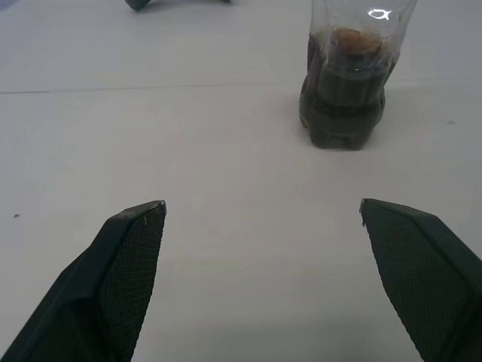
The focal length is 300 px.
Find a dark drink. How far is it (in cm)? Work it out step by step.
Location: (342, 105)
Endpoints: (307, 66), (389, 76)
Size in the image = sqrt((389 - 307)^2 + (76 - 66)^2) = 83 px
Real size ≈ 5.5 cm
Distance from the camera = focal length * real size / size in the image = 300 * 5.5 / 83 = 19.9 cm
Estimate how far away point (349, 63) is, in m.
0.18
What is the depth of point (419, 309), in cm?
7.1
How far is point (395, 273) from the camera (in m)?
0.08
